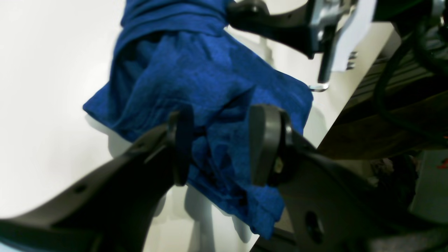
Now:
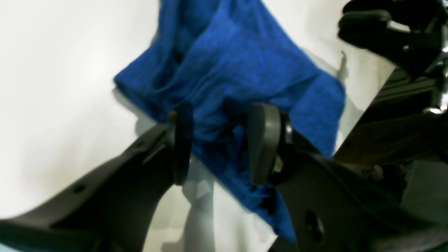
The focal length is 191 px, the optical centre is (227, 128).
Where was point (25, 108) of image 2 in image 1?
[8, 139]
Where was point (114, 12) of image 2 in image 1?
[82, 46]
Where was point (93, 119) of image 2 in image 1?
[69, 142]
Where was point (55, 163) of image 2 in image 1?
[37, 185]
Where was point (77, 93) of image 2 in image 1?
[53, 121]
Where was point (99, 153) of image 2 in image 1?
[77, 172]
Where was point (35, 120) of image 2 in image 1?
[17, 148]
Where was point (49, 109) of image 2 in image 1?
[29, 138]
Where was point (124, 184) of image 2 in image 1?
on the gripper
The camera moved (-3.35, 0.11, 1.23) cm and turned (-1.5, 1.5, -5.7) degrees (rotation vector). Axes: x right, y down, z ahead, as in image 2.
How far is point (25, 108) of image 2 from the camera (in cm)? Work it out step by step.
Same point in image 1: (8, 139)
Lens distortion: too large to triangulate
Depth by eye ≈ 11.1 cm
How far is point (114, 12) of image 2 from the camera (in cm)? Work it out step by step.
Same point in image 1: (82, 46)
Lens distortion: small
Corrected for the turn = (82, 46) rotated by (1.5, -1.5, 5.7) degrees = (82, 23)
Shift in x = 82 − 114 = -32 px
Pixels from centre = 82 − 227 = -145 px
Depth = (focal length × move right − pixels from centre × move ahead) / shift = (191 × (-3.35) − (-145) × 1.23) / (-32) = (-639.85 − (-178.35)) / (-32) = -461.5 / (-32) = 14.4 cm
